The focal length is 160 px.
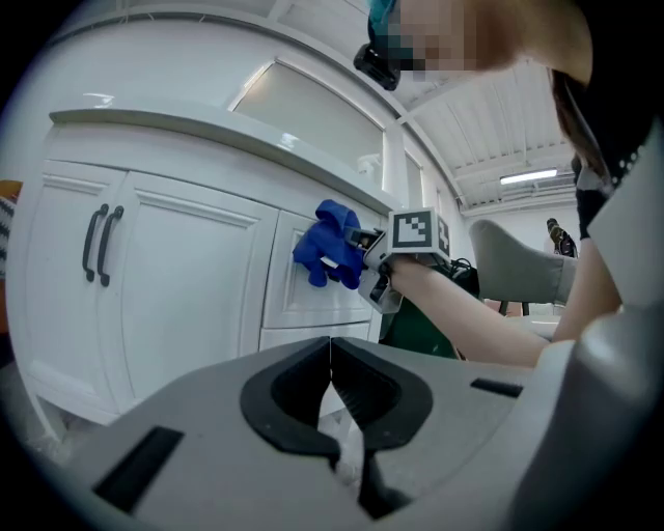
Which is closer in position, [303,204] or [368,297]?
[368,297]

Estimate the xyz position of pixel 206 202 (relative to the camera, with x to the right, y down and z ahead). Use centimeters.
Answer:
(-20.5, -10.2, 21.0)

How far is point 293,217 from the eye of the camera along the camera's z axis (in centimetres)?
29.4

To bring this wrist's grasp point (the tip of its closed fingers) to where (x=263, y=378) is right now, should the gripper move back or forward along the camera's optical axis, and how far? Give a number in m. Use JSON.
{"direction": "back", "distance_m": 0.054}

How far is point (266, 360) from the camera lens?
7.1cm

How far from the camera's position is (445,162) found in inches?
87.49

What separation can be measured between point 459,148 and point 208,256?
3.54m

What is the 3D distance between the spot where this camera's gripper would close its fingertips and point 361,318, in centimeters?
30.4

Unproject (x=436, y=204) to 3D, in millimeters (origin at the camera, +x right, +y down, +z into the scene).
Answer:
(1679, -948, 2132)

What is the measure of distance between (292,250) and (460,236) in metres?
3.76

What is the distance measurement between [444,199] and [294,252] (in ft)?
11.19

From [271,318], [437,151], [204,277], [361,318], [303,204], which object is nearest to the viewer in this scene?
[204,277]

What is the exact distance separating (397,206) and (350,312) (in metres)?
0.34

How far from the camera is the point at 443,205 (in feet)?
8.12

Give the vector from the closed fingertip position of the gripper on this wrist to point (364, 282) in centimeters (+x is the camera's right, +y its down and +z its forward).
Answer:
(4.9, -2.2, 15.0)

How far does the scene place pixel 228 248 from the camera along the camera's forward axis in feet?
0.77

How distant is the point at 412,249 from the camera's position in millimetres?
190

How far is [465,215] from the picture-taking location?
9.956ft

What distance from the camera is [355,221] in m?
0.31

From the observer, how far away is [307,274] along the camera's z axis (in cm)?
31.5

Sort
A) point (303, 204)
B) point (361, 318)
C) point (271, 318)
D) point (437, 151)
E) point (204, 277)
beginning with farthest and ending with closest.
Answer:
1. point (437, 151)
2. point (361, 318)
3. point (303, 204)
4. point (271, 318)
5. point (204, 277)

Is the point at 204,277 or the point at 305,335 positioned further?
the point at 305,335

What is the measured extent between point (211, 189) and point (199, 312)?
0.675ft

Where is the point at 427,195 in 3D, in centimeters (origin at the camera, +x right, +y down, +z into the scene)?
(157.3, -111.5, 217.9)

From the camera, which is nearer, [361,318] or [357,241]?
[357,241]

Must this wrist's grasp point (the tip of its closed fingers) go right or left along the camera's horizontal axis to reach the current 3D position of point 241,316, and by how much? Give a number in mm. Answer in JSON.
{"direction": "left", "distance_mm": 160}

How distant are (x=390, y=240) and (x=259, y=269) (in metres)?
0.22
